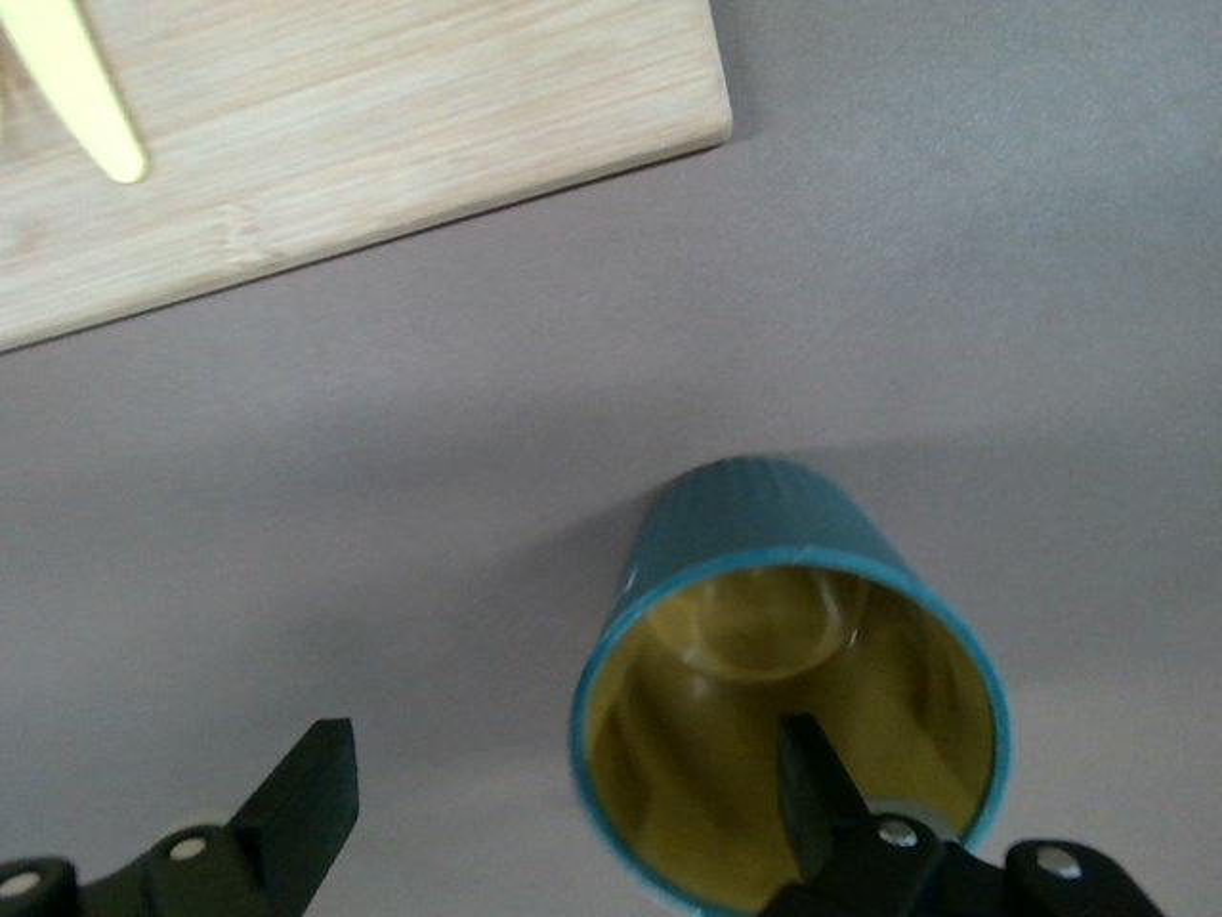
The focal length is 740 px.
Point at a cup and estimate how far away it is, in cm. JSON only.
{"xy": [766, 602], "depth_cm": 22.1}
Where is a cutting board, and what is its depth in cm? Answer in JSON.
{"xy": [312, 128], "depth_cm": 20.2}
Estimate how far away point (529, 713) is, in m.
0.249
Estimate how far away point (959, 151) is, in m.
0.201
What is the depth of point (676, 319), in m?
0.218
